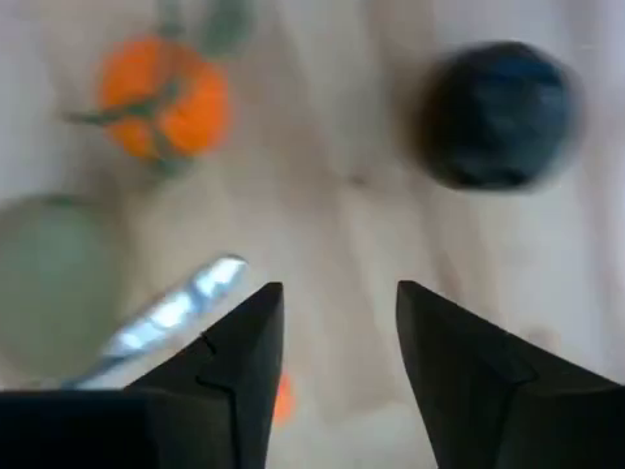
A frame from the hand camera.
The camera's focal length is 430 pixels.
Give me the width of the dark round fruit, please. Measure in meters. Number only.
0.055
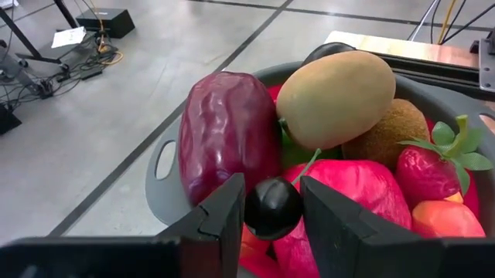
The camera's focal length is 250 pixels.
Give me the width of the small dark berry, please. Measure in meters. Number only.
0.024
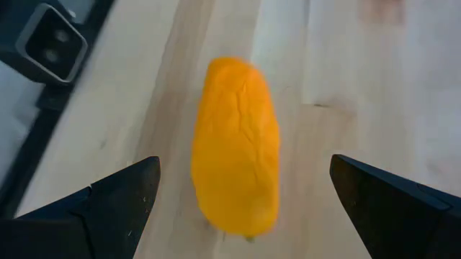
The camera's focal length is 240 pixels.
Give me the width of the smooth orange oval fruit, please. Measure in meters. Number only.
0.049
